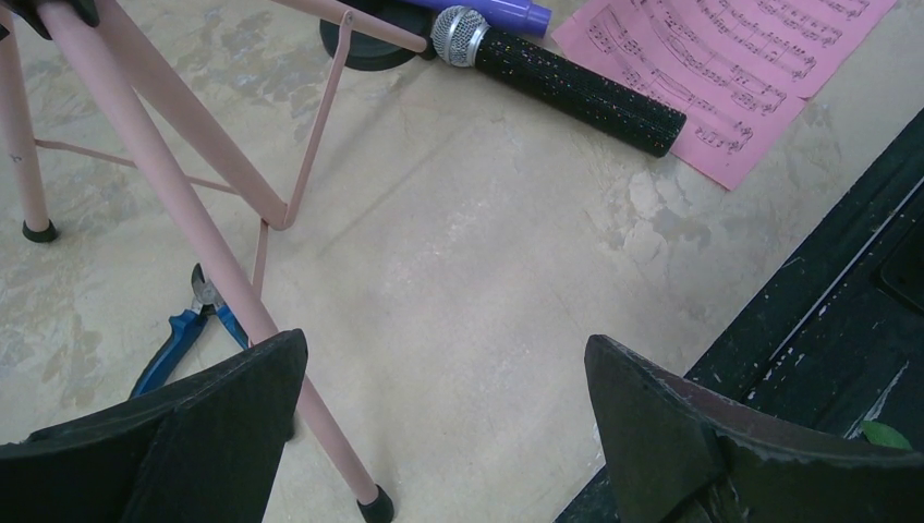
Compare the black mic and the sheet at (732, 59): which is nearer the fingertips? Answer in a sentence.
It would be the black mic.
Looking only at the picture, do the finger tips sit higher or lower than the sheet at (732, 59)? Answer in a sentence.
The finger tips are lower in the picture.
